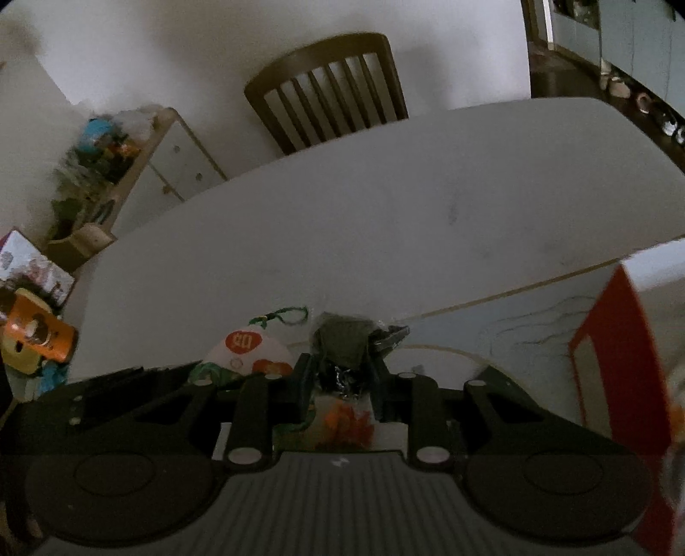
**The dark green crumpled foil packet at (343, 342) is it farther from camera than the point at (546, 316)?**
no

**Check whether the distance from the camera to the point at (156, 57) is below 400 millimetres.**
no

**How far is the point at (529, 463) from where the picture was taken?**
About 4.6 centimetres.

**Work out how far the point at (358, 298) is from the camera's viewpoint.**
I'd estimate 28.0 centimetres.

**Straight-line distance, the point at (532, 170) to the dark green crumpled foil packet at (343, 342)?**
28.6 centimetres or so.

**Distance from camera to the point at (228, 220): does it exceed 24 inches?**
no

